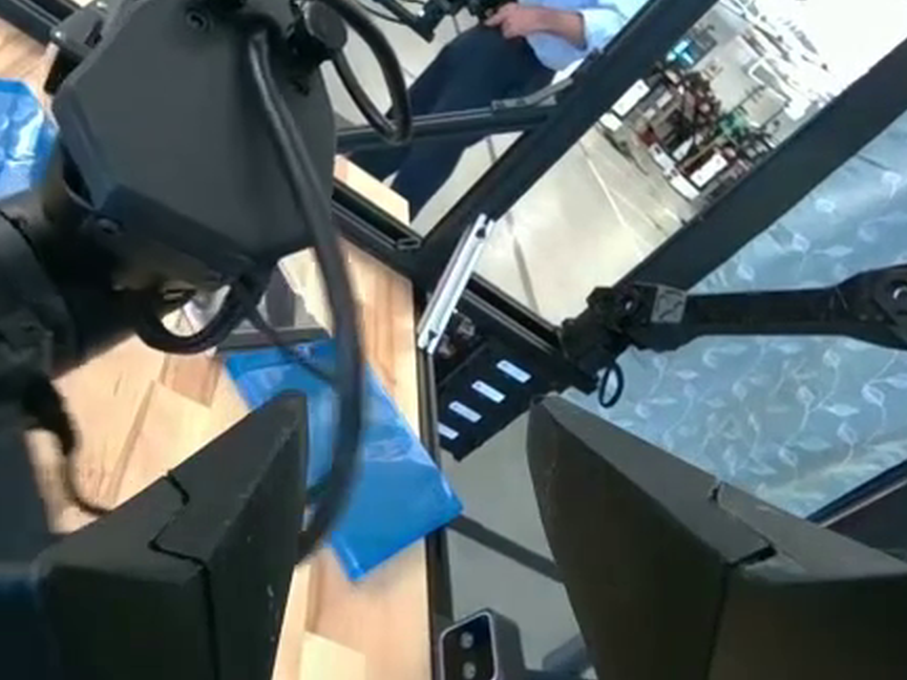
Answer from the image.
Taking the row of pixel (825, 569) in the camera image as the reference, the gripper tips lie above it.
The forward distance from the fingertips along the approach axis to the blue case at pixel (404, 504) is 0.337 m.
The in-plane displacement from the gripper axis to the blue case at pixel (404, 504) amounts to 0.014 m to the right and 0.259 m down.
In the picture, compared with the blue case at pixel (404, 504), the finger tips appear higher.
